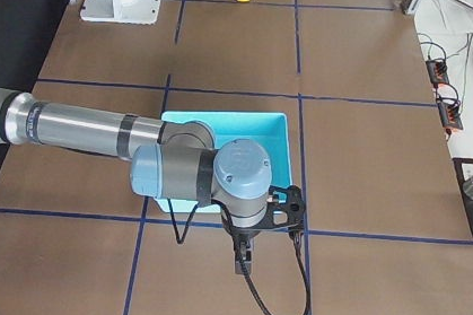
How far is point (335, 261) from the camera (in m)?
0.97
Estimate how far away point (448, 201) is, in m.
1.05
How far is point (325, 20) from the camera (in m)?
1.42
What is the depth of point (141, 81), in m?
1.27
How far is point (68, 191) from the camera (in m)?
1.06
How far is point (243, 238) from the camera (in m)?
0.68
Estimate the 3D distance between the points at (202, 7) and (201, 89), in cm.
35.9
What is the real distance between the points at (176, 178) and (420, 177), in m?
0.79
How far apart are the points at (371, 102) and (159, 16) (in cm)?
74.4
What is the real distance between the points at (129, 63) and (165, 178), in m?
0.81
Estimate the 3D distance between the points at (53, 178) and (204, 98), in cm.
46.5
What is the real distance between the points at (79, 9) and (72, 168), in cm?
61.1
